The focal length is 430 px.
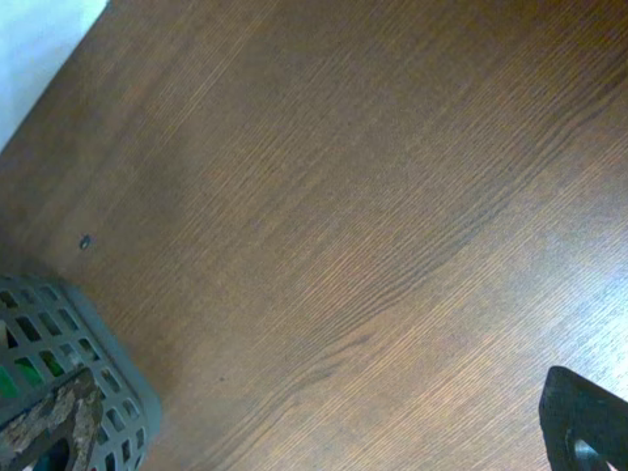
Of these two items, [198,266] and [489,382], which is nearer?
[489,382]

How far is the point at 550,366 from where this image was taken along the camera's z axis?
1.166ft

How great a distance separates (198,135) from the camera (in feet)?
1.377

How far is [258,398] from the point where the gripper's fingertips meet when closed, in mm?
351

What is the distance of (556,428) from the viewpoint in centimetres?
8.6

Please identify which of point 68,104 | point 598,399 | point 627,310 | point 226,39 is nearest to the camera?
point 598,399

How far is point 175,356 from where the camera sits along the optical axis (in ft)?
1.432

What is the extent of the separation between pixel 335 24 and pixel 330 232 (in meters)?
0.190

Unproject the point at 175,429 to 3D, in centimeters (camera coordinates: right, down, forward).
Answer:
(-14.2, 20.1, 44.0)

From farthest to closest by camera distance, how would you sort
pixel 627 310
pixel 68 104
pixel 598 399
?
1. pixel 68 104
2. pixel 627 310
3. pixel 598 399

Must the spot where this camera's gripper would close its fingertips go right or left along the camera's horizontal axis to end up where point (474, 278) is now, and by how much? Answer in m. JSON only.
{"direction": "right", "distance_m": 0.138}

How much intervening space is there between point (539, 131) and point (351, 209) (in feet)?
0.564

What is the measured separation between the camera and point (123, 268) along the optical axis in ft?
1.462

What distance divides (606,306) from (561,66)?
0.203 meters

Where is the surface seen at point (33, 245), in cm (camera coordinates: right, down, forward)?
(-30.9, 1.1, 47.1)

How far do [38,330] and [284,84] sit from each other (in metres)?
0.314

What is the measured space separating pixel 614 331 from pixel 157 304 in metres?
0.420

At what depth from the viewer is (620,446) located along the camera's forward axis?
68 mm

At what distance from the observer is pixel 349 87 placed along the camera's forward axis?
38.3 cm

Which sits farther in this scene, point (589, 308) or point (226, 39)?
point (226, 39)

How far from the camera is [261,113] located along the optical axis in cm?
40.4

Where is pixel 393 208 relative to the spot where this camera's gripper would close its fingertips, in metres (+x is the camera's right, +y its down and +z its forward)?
(0.069, -0.059, 0.285)

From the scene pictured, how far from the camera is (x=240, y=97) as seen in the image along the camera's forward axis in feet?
1.338

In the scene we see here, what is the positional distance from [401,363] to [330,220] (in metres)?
0.145

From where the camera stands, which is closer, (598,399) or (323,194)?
(598,399)

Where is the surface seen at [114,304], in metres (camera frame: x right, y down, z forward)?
(-0.210, 0.072, 0.451)

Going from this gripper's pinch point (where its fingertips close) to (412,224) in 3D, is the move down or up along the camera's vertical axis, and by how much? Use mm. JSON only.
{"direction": "up", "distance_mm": 45}
